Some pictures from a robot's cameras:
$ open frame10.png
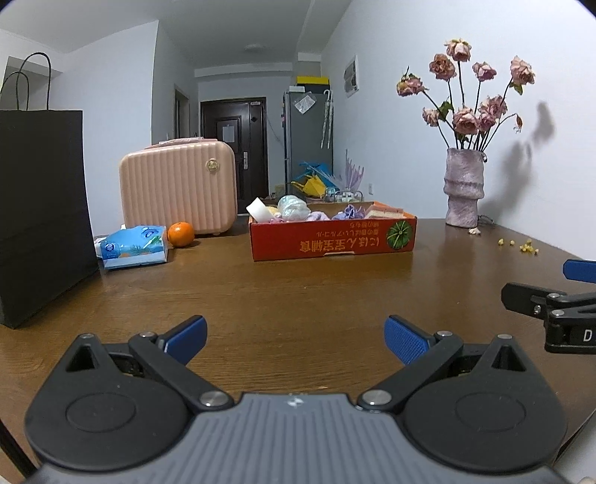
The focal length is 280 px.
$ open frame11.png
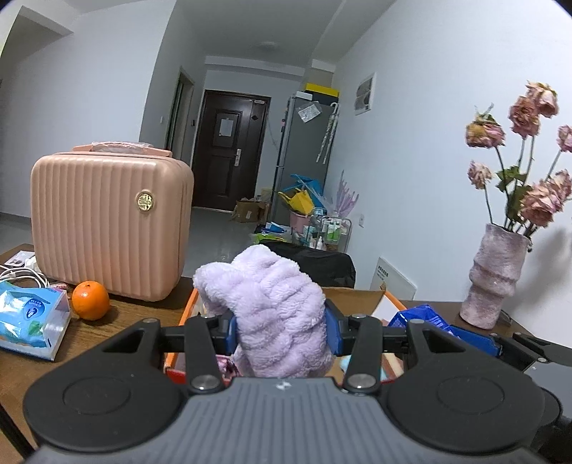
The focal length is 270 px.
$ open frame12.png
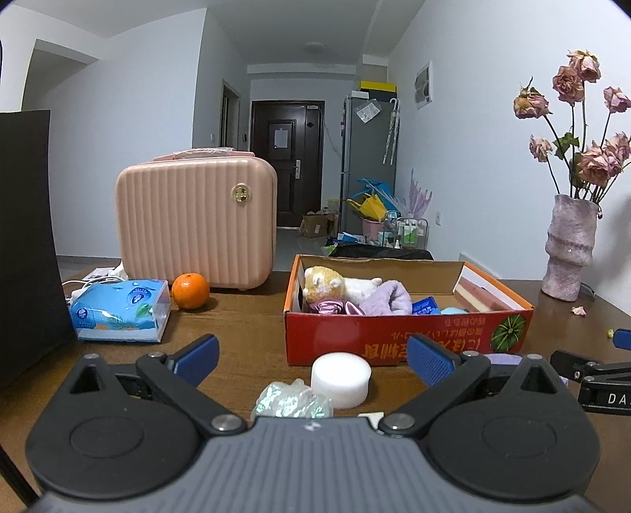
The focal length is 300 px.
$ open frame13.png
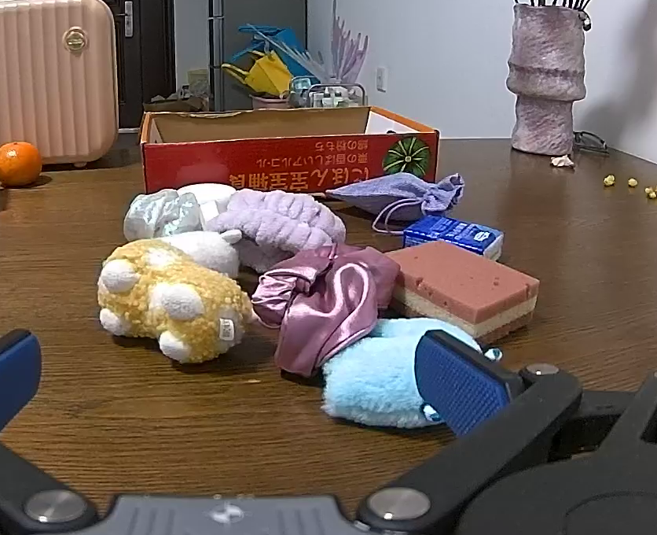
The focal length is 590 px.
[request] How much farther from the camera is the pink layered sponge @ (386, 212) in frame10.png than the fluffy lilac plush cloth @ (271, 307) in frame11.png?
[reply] 40.1 cm
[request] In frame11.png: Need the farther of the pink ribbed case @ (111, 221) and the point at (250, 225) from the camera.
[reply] The point at (250, 225)
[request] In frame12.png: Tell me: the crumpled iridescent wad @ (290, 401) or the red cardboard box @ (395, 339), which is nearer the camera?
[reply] The crumpled iridescent wad
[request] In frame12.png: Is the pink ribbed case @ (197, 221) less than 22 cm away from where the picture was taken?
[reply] No
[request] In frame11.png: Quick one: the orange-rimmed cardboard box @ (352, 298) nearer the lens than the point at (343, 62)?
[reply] Yes
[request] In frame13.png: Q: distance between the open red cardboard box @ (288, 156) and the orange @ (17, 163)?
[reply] 33.2 cm
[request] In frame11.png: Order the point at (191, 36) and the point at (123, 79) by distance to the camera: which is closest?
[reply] The point at (123, 79)
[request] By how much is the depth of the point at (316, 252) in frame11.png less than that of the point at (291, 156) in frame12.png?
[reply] 325.1 cm
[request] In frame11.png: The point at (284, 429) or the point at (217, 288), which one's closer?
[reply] The point at (284, 429)
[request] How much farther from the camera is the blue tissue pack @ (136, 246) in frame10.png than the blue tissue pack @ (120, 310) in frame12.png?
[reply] 14.2 cm
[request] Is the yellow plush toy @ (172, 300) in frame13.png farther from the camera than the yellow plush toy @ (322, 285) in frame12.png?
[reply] No
